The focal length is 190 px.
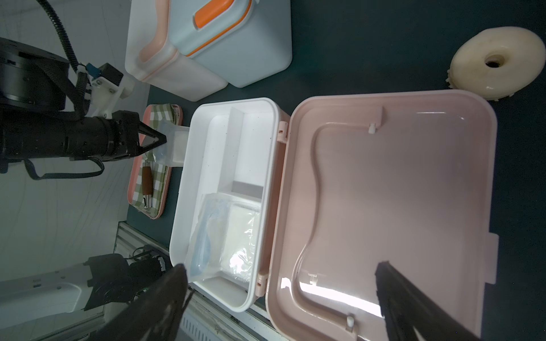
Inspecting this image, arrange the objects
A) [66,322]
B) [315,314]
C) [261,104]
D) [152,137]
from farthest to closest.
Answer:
[66,322] > [152,137] > [261,104] > [315,314]

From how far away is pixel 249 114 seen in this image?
0.26m

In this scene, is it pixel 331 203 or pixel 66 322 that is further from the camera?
pixel 66 322

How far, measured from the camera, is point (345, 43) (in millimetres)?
312

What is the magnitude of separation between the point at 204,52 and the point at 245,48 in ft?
0.23

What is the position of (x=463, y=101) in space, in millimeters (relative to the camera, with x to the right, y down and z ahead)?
(148, -49, 151)

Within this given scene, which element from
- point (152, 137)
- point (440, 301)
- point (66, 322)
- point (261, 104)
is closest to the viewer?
point (440, 301)

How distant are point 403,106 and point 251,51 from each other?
0.25 m

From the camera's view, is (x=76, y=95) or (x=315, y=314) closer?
(x=315, y=314)

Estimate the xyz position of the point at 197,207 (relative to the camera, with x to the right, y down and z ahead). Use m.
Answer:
(-0.123, 0.058, 0.296)

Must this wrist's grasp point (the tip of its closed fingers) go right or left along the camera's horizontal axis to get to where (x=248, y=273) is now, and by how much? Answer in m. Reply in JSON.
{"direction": "left", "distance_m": 0.033}

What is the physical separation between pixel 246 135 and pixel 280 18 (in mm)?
212

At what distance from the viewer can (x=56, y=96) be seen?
0.798ft

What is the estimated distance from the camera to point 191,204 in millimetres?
295

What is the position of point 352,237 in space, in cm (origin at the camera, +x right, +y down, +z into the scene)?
(7.2, 6.2, 18.3)

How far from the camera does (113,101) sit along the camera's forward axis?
0.989 ft

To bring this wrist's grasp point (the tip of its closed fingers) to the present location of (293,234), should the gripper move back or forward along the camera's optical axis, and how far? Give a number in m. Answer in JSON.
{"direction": "forward", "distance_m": 0.108}

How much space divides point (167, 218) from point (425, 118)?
579 mm

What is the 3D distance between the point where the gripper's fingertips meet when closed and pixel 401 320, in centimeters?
5.3

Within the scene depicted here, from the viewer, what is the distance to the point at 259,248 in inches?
7.68

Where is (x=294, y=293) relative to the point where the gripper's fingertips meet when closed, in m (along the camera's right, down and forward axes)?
(0.017, 0.068, 0.099)

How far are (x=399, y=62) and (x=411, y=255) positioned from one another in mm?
237

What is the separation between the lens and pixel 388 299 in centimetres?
8.7

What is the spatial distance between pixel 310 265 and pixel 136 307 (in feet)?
0.52

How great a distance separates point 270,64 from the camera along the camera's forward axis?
0.35 metres

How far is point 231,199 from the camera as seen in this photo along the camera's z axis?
25.0 cm

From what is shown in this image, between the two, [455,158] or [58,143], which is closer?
[455,158]
